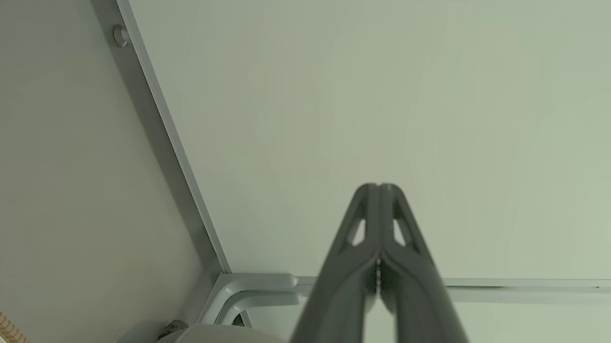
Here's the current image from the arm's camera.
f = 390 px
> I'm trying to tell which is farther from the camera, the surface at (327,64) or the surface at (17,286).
The surface at (327,64) is the more distant one.
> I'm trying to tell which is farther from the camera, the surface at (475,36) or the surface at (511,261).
The surface at (511,261) is the more distant one.
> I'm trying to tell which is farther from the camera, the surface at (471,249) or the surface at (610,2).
The surface at (471,249) is the more distant one.
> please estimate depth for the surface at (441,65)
Approximately 57.8 centimetres.
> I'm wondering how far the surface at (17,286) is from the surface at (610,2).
The distance is about 82.4 centimetres.
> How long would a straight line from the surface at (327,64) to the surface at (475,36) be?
That's roughly 22.5 centimetres.
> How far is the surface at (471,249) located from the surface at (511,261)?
That's roughly 8.8 centimetres.
